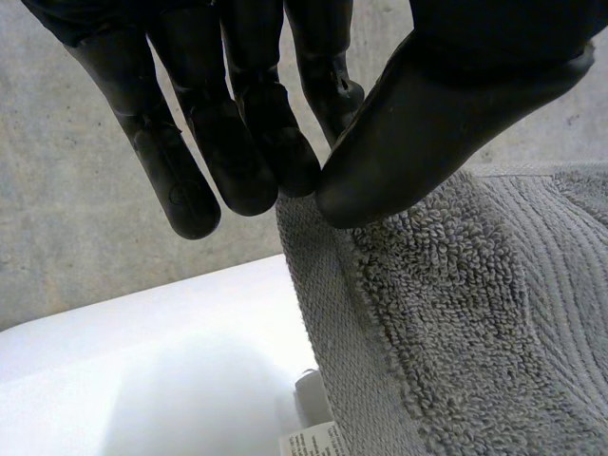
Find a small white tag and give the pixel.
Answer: x=309, y=442
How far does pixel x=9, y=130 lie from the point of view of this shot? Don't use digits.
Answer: Sixteen inches.
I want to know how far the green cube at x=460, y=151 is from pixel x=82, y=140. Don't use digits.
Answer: Not found.
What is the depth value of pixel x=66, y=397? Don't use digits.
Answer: Eleven inches.
